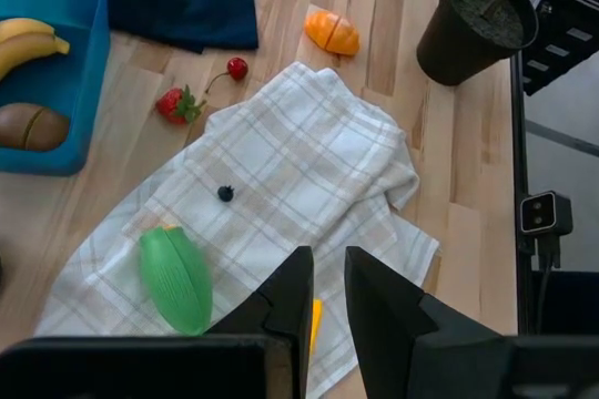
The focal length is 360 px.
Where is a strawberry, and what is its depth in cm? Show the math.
Position in the image: (178, 106)
Endpoints: (167, 120), (190, 94)
Span in pixels = √((190 - 167)² + (120 - 94)²) = 35 px
Actual span ≈ 3.4 cm
Depth = focal length × actual span / span in pixels = 360 × 3.4 / 35 = 35.0 cm
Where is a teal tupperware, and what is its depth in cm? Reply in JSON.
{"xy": [57, 82], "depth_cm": 34.6}
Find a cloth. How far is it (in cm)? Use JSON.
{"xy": [190, 23], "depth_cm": 39.8}
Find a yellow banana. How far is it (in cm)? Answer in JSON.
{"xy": [19, 40], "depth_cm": 31.7}
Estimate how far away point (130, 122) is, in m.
0.35
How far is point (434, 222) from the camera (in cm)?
41.5
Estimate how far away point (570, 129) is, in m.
1.79
